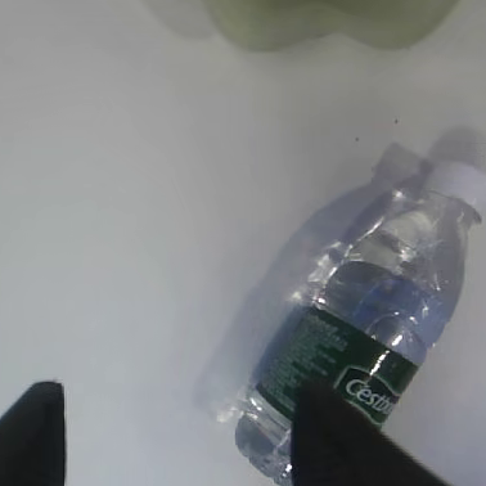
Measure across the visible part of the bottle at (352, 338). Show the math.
Physical span ≈ 17.6 cm
Endpoints: (266, 474), (465, 165)
Span in pixels = √((465 - 266)² + (474 - 165)²) = 368 px
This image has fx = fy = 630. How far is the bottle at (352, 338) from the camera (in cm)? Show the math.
Distance = focal length × physical span / span in pixels = 630 × 17.6 / 368 = 30.1 cm
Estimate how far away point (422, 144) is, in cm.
34.3
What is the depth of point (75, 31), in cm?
34.6
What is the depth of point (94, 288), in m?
0.353
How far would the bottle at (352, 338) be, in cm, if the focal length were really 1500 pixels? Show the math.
Distance = focal length × physical span / span in pixels = 1500 × 17.6 / 368 = 71.7 cm
